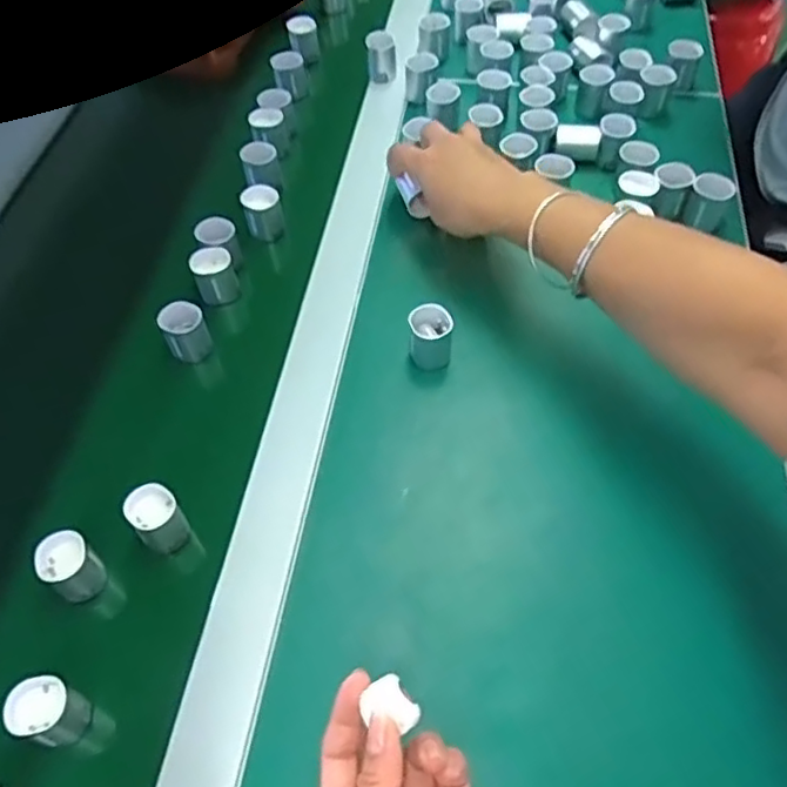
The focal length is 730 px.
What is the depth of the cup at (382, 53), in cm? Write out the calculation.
Opposite edges: (378, 29), (383, 84)
Physical size ≈ 5.4 cm
Size in the image = √((383 − 378)² + (84 − 29)²) = 55 px
Distance from the camera = focal length × physical size ÷ size in the image = 730 × 5.4 ÷ 55 = 71.7 cm
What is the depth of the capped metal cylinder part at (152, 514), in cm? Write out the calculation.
Opposite edges: (135, 488), (182, 548)
Physical size ≈ 4.7 cm
Size in the image = √((182 − 135)² + (548 − 488)²) = 76 px
Distance from the camera = focal length × physical size ÷ size in the image = 730 × 4.7 ÷ 76 = 45.1 cm
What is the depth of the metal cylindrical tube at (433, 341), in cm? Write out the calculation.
Opposite edges: (430, 303), (430, 371)
Physical size ≈ 4.7 cm
Size in the image = 371 − 303 = 68 px
Distance from the camera = focal length × physical size ÷ size in the image = 730 × 4.7 ÷ 68 = 50.5 cm
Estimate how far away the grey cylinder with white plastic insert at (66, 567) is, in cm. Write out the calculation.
Opposite edges: (44, 537), (91, 600)
Physical size ≈ 4.6 cm
Size in the image = √((91 − 44)² + (600 − 537)²) = 79 px
Distance from the camera = focal length × physical size ÷ size in the image = 730 × 4.6 ÷ 79 = 42.5 cm
